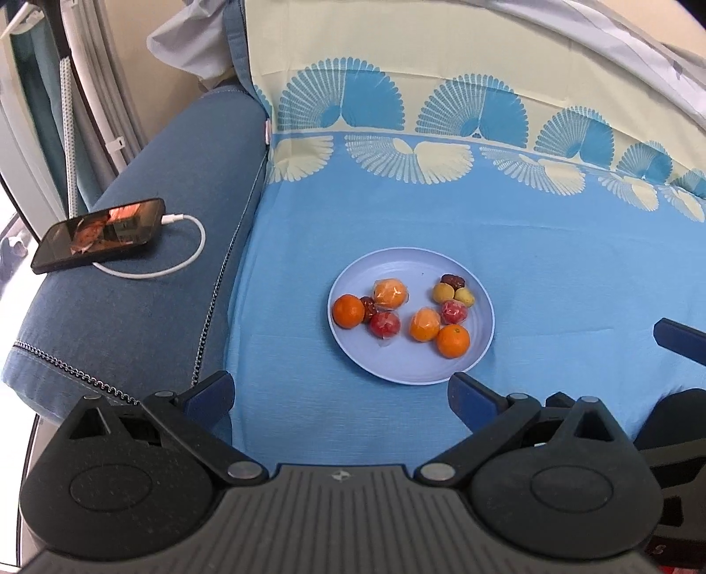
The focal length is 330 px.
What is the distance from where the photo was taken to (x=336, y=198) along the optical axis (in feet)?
1.83

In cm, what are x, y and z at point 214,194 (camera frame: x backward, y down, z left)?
(-39.6, -13.2, 17.0)

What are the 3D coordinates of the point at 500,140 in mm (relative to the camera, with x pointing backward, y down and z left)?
(-638, -357, -362)

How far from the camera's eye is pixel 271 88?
56.7cm

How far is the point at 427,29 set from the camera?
0.49m

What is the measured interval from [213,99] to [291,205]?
0.982 ft

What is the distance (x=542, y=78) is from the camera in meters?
0.52

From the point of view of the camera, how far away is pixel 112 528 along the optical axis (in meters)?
0.03

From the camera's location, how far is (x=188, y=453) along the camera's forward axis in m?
0.07

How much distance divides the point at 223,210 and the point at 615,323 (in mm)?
593

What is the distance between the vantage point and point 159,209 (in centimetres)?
28.9

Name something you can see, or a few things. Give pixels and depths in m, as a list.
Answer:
- plate [410,371]: 0.350 m

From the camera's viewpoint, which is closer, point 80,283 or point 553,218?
point 80,283

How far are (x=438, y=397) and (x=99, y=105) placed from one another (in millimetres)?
879

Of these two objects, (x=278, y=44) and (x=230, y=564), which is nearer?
(x=230, y=564)

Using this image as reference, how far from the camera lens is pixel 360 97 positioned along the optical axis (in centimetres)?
59.0

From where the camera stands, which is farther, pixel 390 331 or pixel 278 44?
pixel 278 44

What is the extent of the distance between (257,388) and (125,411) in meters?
0.27
